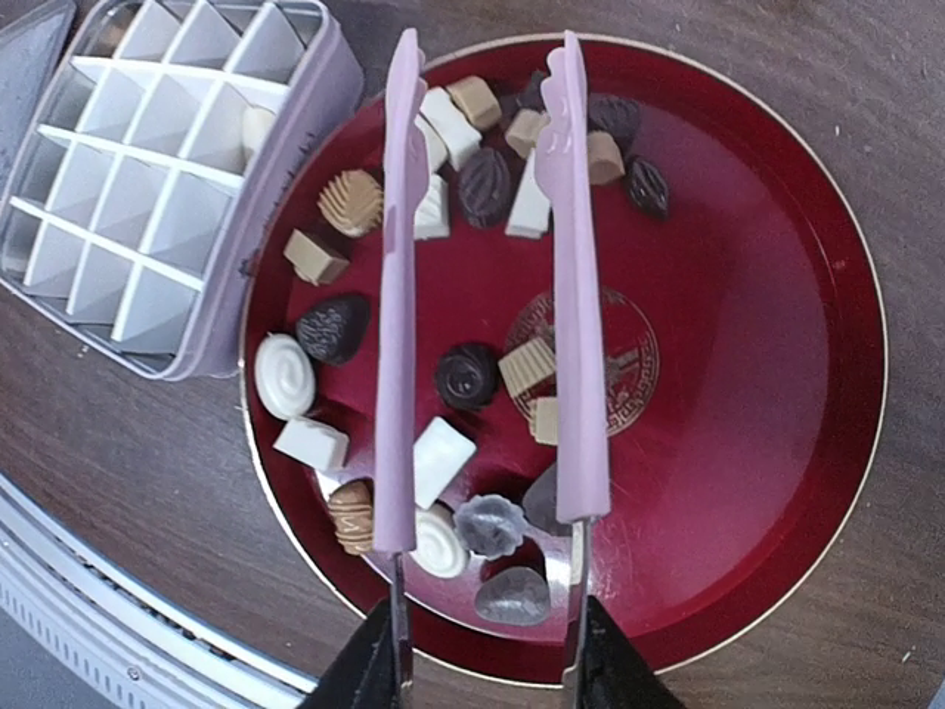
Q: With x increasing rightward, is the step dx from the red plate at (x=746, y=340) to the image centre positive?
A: no
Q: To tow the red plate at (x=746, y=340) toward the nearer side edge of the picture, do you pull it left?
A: no
